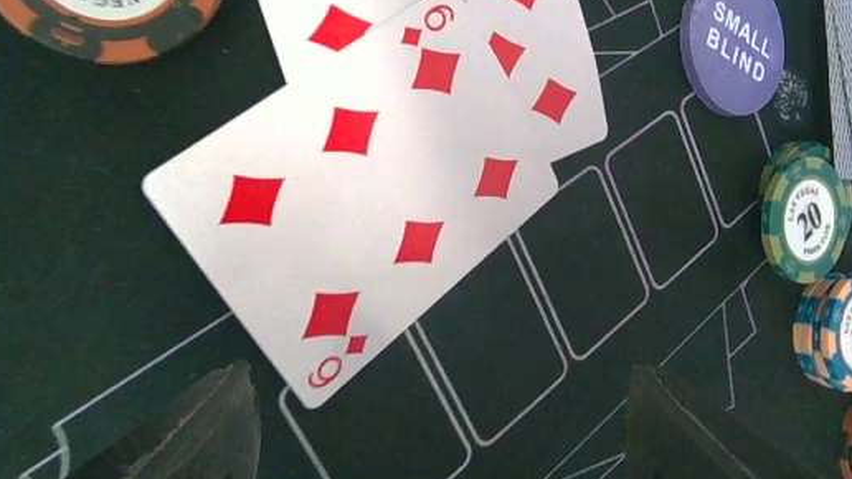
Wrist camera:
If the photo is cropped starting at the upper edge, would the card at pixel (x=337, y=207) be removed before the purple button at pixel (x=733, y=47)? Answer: no
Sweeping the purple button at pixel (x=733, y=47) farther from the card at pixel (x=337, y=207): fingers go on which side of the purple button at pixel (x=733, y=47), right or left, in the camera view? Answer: left
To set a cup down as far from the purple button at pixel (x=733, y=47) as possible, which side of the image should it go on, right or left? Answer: left
